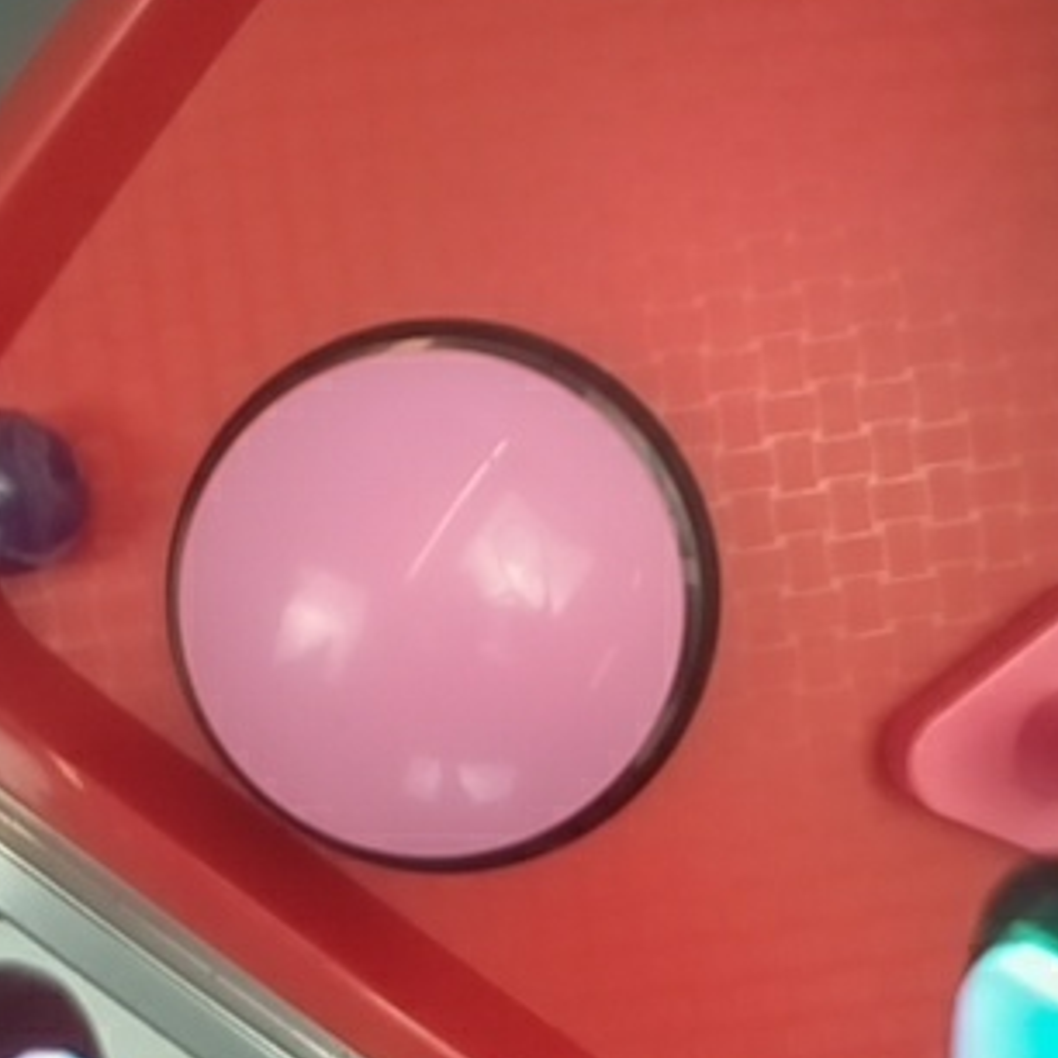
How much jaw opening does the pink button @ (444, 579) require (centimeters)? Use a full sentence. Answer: For the pink button @ (444, 579), the width is 7.3 centimetres.
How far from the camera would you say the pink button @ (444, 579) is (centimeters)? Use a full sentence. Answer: The pink button @ (444, 579) lies at roughly 14.8 centimetres from the camera.
